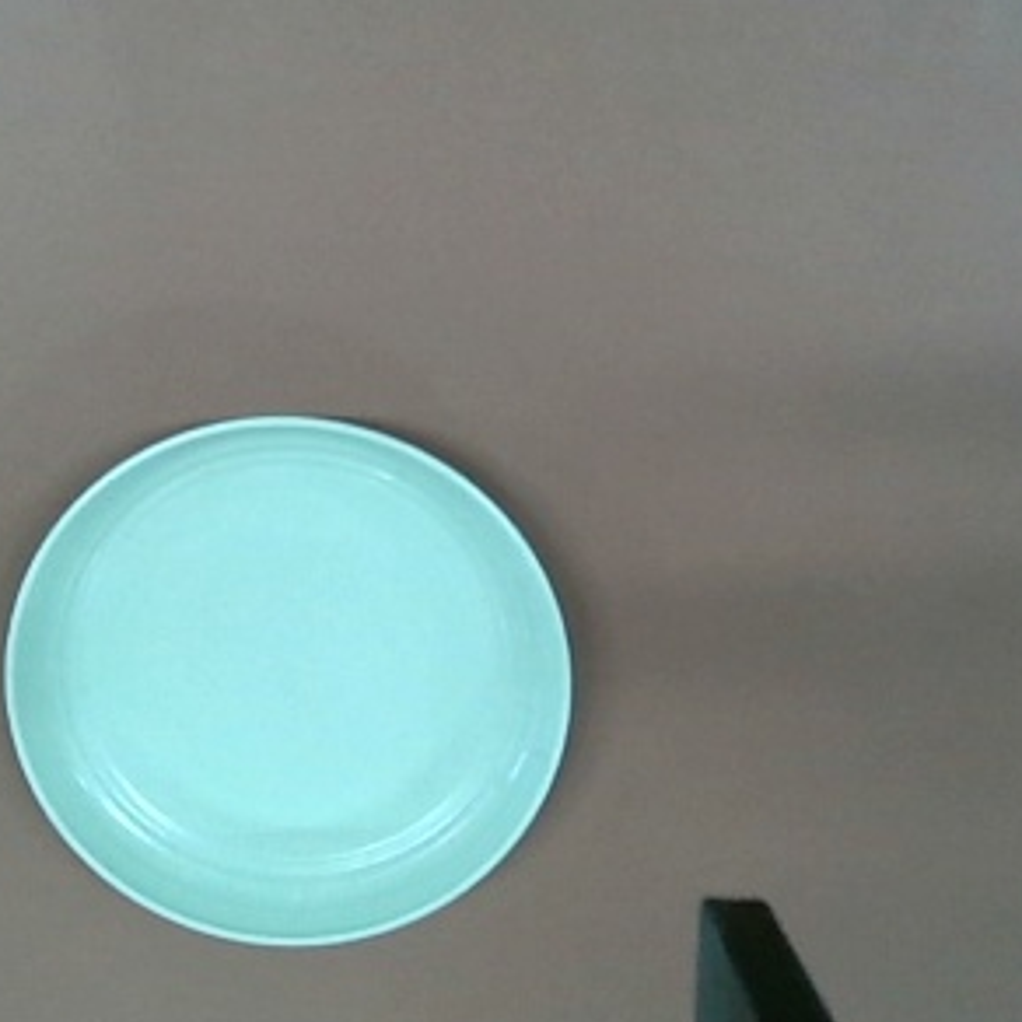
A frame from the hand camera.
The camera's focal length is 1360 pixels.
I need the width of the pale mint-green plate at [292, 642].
0.198 m.
